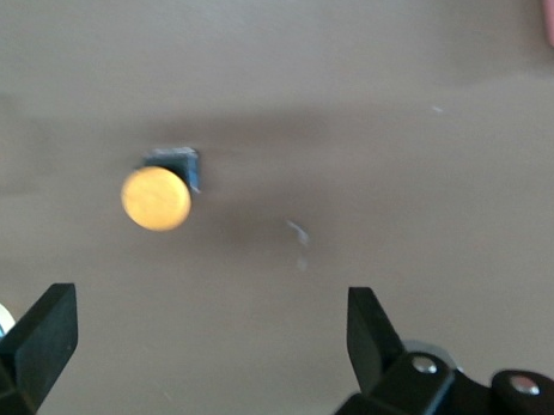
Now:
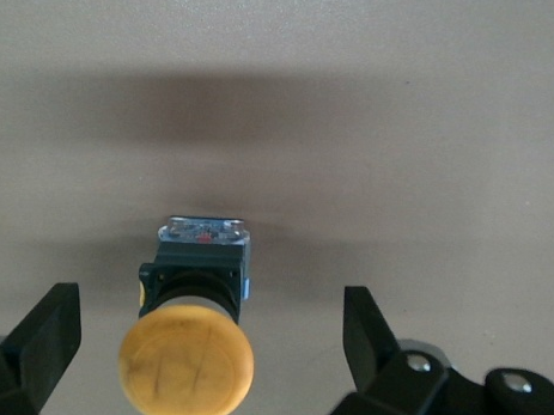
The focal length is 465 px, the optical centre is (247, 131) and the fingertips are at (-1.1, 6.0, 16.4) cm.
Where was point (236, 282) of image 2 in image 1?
[185, 170]
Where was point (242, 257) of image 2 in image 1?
[189, 159]
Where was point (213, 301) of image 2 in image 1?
[171, 172]
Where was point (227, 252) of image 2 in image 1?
[181, 158]
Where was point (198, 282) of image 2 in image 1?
[163, 167]
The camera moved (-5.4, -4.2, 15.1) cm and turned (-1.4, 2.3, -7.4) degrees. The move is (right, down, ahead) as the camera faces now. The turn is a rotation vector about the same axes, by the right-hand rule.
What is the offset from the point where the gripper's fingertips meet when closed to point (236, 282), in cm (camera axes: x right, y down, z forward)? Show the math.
In image 1: (185, 170)
Lens distortion: small
With the camera's turn undone = (185, 170) rotated by (1.4, -2.3, 7.4) degrees = (162, 149)
Shift in y = 149 − 282 = -133 px
Pixels from centre = 149 − 131 = 18 px
Depth = (focal length × move down − pixels from centre × move ahead) ÷ shift = (465 × (-4.2) − 18 × 15.1) ÷ (-133) = (-1953 − 271.8) ÷ (-133) = -2224.8 ÷ (-133) = 16.7 cm
Right of the camera = (x − centre x) × depth ÷ focal length = (236 − 247) × 16.7 ÷ 465 = -0.4 cm
Down from the camera = (y − centre y) × depth ÷ focal length = (282 − 131) × 16.7 ÷ 465 = 5.4 cm
Offset = (right, down, depth) − fingertips = (-0.4, 5.4, 16.7) − (-1.1, 6.0, 16.4) = (0.7, -0.6, 0.3) cm
Between the fingers? yes
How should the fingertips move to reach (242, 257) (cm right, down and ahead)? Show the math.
In image 1: (189, 159)
Lens distortion: small
With the camera's turn undone = (189, 159) rotated by (1.4, -2.3, 7.4) degrees = (168, 139)
Shift in y = 139 − 257 = -118 px
Pixels from centre = 139 − 131 = 8 px
Depth = (focal length × move down − pixels from centre × move ahead) ÷ shift = (465 × (-4.2) − 8 × 15.1) ÷ (-118) = (-1953 − 120.8) ÷ (-118) = -2073.8 ÷ (-118) = 17.6 cm
Right of the camera = (x − centre x) × depth ÷ focal length = (242 − 247) × 17.6 ÷ 465 = -0.2 cm
Down from the camera = (y − centre y) × depth ÷ focal length = (257 − 131) × 17.6 ÷ 465 = 4.8 cm
Offset = (right, down, depth) − fingertips = (-0.2, 4.8, 17.6) − (-1.1, 6.0, 16.4) = (0.9, -1.2, 1.2) cm
Between the fingers? maybe
